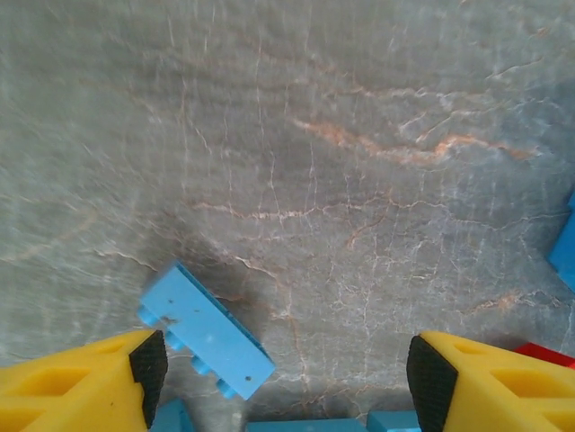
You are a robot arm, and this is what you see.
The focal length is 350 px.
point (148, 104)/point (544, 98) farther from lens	point (544, 98)
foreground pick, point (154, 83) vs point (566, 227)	point (154, 83)
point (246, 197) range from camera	183mm
